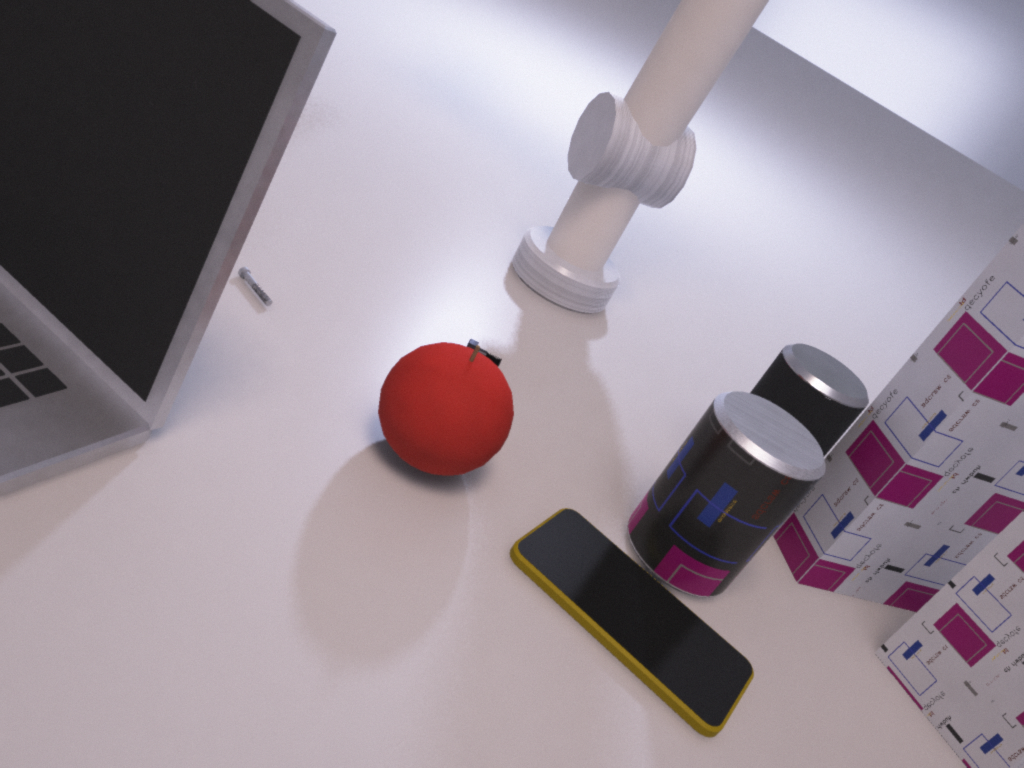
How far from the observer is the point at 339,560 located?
0.422 metres

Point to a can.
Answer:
(724, 493)

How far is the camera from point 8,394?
0.396 m

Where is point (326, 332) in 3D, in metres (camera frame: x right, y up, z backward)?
(-0.124, 0.035, -0.574)

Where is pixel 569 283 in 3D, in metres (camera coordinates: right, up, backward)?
(0.050, 0.088, -0.751)

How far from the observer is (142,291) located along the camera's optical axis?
40.9 cm

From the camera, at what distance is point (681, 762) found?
16.38 inches

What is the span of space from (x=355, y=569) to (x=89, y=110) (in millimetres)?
254

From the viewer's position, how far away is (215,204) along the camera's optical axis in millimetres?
382

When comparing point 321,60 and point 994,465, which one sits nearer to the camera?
point 321,60

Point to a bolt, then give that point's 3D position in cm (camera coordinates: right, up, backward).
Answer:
(254, 285), at (-17.2, 6.6, -57.1)

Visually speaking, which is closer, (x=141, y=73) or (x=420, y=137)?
(x=141, y=73)

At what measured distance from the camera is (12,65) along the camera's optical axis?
426 millimetres

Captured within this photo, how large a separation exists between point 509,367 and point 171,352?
0.937 feet

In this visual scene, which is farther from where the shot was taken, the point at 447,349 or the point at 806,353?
the point at 806,353

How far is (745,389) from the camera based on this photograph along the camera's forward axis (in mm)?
805

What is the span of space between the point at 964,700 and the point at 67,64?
60.0 cm

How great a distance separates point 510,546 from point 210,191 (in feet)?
0.806

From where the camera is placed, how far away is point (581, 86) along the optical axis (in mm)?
1562
